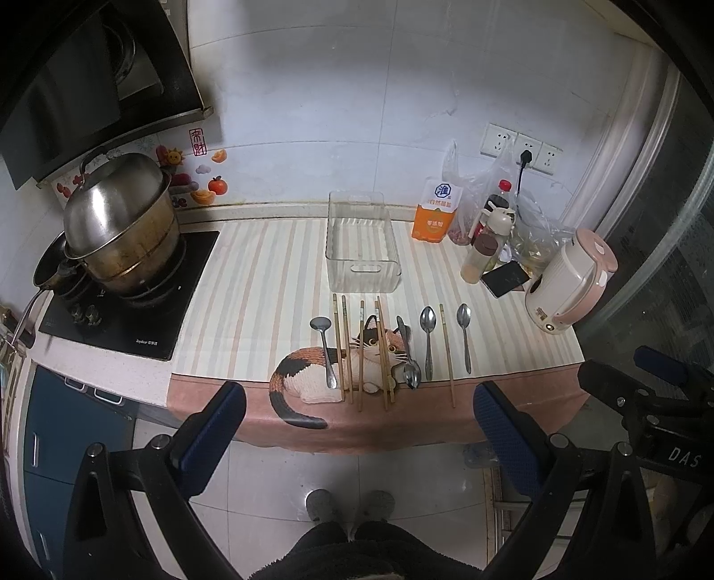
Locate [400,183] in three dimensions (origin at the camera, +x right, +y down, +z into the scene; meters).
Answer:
(0.110, -0.314, 0.675)

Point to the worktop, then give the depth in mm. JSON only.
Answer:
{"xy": [250, 286], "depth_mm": 588}

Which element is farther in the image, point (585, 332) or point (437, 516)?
point (437, 516)

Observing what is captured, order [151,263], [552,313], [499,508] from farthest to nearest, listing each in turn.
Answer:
[499,508], [552,313], [151,263]

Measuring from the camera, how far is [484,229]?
0.614 meters

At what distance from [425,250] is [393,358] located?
0.324 meters

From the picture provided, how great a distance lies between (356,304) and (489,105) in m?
0.574

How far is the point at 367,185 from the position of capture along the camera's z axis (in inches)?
26.83

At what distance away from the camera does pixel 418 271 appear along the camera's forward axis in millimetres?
651

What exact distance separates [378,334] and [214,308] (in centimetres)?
36.1

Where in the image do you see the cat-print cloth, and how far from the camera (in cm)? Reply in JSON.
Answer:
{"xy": [313, 370], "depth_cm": 48.7}

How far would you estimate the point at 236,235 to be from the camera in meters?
0.681

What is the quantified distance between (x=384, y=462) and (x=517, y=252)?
962 millimetres

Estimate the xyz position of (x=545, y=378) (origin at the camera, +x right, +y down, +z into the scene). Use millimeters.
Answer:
(422, 175, 500)

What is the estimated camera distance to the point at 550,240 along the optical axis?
58.0 cm

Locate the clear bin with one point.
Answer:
[362, 243]

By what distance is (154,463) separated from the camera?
0.175 feet

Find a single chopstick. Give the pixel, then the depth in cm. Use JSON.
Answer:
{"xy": [448, 355], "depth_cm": 52.4}

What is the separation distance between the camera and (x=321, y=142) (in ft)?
1.865

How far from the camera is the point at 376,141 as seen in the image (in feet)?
1.874

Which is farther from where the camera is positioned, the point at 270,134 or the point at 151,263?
the point at 270,134
